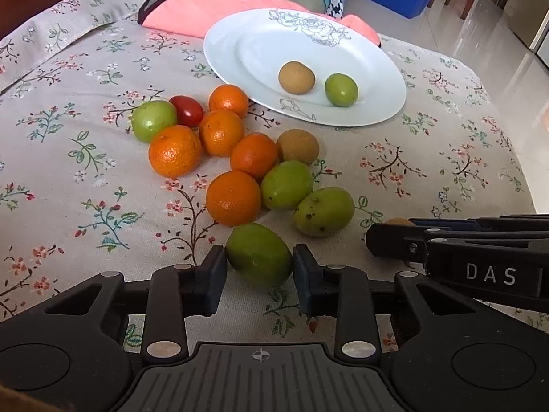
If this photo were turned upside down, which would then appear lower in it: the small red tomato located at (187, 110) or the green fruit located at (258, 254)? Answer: the small red tomato
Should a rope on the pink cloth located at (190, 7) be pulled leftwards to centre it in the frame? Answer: no
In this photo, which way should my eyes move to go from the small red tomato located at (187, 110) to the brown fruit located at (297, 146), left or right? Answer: right
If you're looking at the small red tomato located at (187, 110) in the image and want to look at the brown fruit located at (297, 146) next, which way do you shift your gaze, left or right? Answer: right
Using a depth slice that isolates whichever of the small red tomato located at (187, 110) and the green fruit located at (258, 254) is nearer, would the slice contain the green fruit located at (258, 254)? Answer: yes
